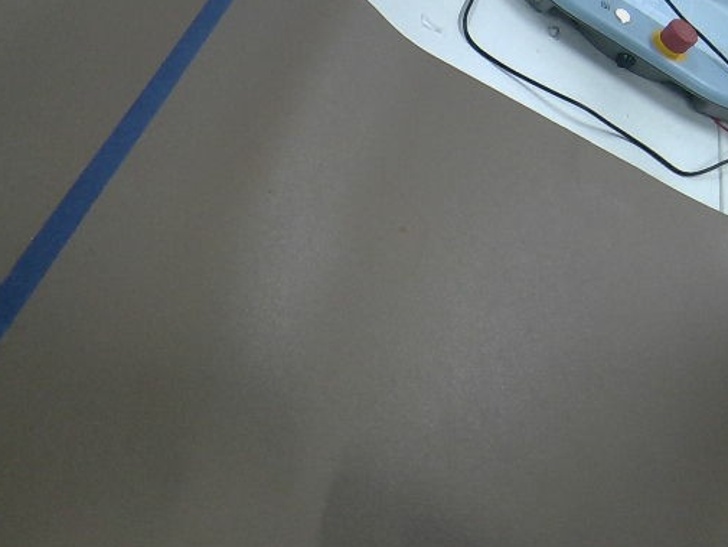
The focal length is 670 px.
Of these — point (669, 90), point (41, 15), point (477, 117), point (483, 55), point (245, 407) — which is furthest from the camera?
point (669, 90)

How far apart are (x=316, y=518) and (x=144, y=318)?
9.1 cm

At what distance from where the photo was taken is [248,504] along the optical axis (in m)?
0.220

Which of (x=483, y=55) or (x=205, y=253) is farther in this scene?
(x=483, y=55)

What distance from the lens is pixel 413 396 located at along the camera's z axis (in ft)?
0.860

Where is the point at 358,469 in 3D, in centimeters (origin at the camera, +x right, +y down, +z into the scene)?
(-0.2, 7.0, 24.0)

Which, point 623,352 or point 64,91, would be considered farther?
point 623,352

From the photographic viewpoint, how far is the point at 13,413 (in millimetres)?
203

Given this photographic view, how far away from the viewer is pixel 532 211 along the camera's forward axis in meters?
0.336

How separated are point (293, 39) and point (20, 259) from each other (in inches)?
6.71

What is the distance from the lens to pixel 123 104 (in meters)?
0.270

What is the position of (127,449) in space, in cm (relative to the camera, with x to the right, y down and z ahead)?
(-7.6, 5.6, 21.2)

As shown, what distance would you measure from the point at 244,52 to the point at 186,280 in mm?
124

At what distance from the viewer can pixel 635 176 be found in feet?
1.245

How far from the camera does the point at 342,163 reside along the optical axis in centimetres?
30.2

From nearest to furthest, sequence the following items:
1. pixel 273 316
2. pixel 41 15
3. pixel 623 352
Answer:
pixel 273 316
pixel 41 15
pixel 623 352

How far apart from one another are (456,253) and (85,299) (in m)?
0.158

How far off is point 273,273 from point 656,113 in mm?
481

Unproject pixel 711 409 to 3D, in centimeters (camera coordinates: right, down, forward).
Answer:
(16.1, 6.3, 32.1)

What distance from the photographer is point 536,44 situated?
592mm

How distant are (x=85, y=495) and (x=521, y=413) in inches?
6.61

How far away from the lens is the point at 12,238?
22.7 cm

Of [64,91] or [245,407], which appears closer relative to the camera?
[245,407]
